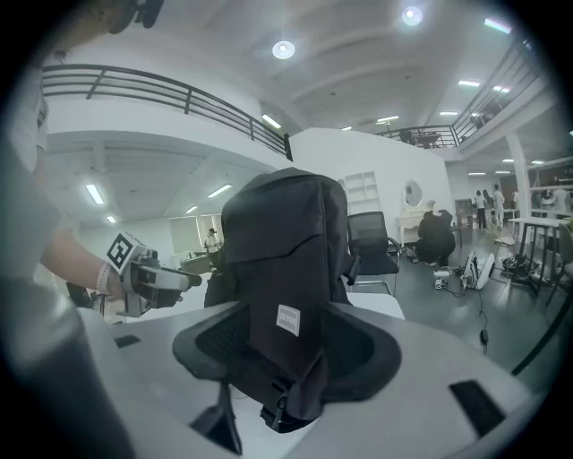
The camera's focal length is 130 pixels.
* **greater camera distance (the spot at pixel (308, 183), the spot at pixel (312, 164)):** spot at pixel (312, 164)
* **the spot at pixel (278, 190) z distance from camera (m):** 0.21
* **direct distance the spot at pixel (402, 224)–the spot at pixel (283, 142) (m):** 3.93
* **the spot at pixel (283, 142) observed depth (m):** 3.74
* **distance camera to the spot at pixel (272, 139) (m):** 3.41
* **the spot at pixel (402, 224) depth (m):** 2.43
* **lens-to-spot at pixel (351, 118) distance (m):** 5.52
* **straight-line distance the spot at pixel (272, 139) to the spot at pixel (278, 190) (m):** 4.14
